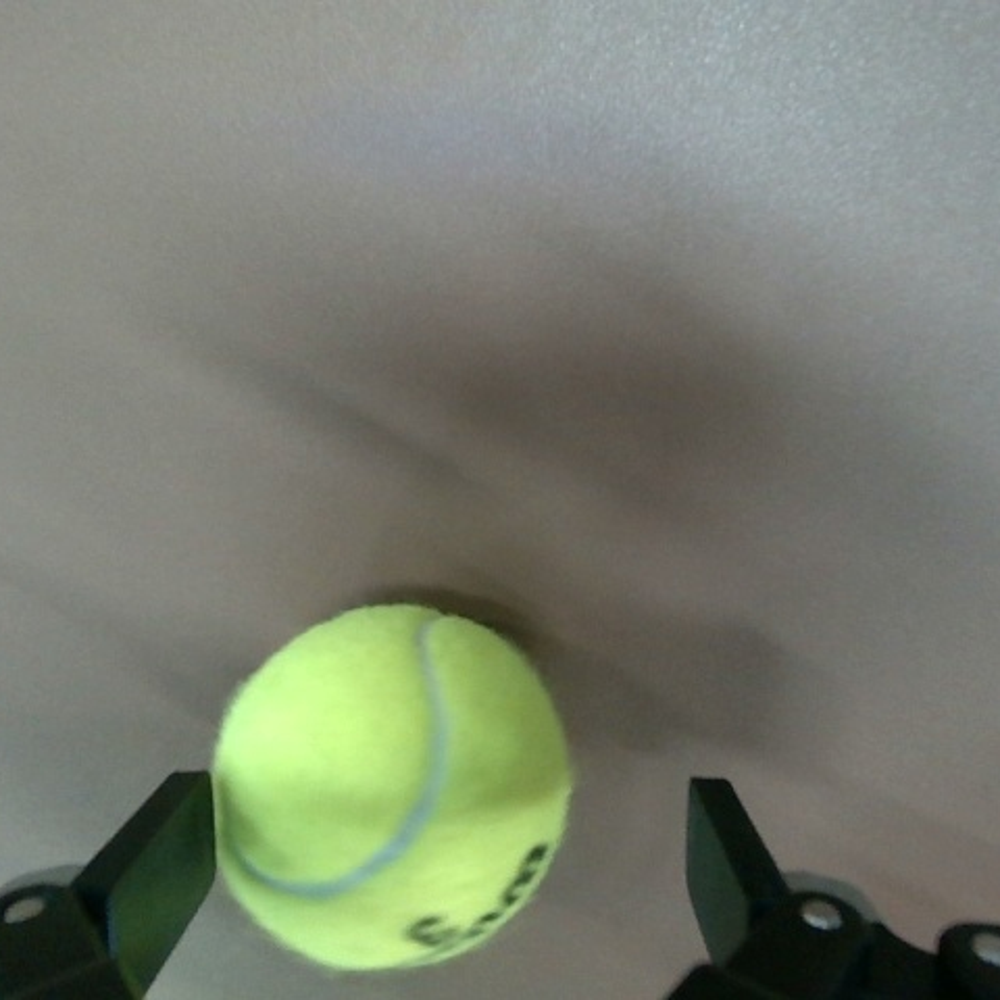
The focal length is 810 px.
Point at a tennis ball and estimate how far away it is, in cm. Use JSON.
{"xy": [392, 771], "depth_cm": 13.5}
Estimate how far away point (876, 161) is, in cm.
13.3
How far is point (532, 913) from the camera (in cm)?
20.9
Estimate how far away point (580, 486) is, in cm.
16.3
